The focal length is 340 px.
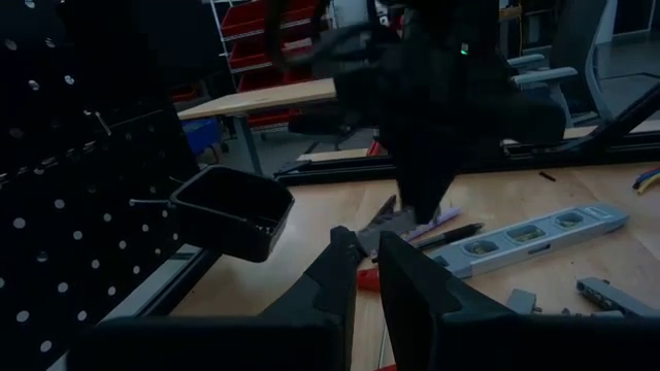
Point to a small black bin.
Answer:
(232, 210)

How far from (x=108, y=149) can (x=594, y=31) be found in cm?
175.7

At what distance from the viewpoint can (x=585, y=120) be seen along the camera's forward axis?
1.476 m

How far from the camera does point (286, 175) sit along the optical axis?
64.4 centimetres

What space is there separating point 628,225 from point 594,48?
144.3 cm

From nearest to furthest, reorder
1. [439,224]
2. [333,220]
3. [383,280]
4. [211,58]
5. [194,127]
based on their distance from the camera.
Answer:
[383,280] → [211,58] → [439,224] → [333,220] → [194,127]

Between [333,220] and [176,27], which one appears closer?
[176,27]

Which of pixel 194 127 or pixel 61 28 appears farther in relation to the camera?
pixel 194 127

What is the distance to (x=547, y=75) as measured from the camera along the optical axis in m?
1.460

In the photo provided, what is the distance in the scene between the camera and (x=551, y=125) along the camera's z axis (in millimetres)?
206

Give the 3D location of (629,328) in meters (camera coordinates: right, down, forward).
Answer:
(0.031, 0.015, 0.035)

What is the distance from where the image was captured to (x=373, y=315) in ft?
1.009

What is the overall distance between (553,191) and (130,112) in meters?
0.532

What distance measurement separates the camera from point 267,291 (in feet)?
1.216

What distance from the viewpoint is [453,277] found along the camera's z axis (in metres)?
0.072

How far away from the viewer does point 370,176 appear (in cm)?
59.3

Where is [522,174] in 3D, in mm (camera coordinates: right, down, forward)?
(289, -21, 505)

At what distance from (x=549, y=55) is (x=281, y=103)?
1.468 meters
